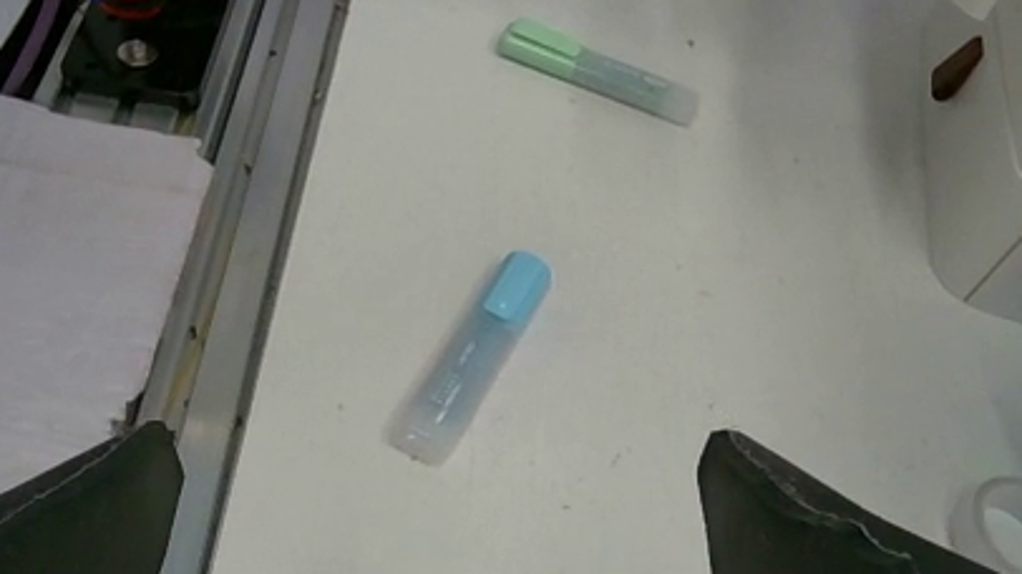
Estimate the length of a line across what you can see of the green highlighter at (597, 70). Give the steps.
Actual size: about 11.9 cm
Endpoints: (503, 33), (697, 110)
Size in the image = sqrt((697 - 503)^2 + (110 - 33)^2) = 209 px
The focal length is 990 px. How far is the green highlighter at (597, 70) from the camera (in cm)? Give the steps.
Distance from the camera = focal length * actual size / size in the image = 990 * 11.9 / 209 = 56.4 cm
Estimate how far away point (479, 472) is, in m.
0.408
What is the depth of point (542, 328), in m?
0.457
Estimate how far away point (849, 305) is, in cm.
50.1
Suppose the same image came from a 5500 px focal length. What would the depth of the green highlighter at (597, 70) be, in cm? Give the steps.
Distance from the camera = focal length * actual size / size in the image = 5500 * 11.9 / 209 = 313.2 cm
